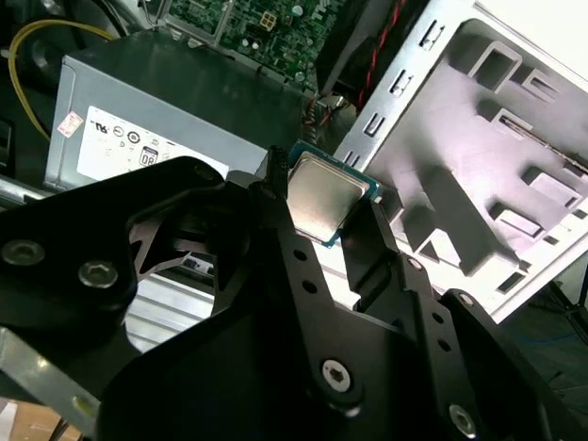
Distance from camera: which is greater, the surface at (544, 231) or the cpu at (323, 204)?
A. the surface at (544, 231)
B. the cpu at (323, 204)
A. the surface at (544, 231)
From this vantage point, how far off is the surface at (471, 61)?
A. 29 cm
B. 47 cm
A. 29 cm
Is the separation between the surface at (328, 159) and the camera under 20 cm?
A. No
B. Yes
B. Yes
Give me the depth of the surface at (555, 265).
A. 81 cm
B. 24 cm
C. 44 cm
C. 44 cm
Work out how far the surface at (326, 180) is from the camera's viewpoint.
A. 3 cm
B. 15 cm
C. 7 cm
B. 15 cm
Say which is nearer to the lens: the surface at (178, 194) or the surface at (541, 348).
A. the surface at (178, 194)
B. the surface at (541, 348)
A. the surface at (178, 194)
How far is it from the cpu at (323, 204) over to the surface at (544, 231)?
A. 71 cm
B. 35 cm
B. 35 cm
